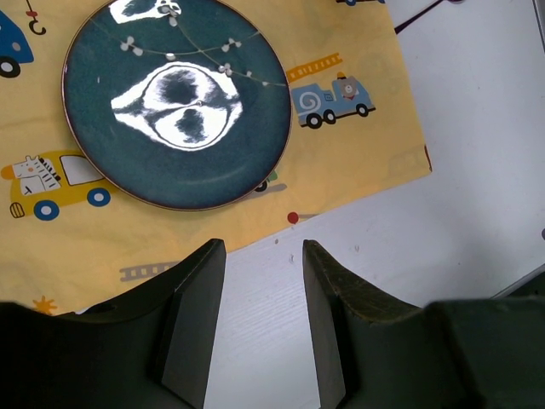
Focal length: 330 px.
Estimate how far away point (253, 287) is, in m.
0.367
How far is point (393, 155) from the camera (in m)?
0.439
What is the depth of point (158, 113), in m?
0.326
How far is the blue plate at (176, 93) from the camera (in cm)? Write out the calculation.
Physical span ≈ 21.2 cm
Edge pixels: (65, 105), (290, 105)
Apparent span = 290 - 65 = 225 px
Depth = focal length × physical span / apparent span = 330 × 21.2 / 225 = 31.1 cm
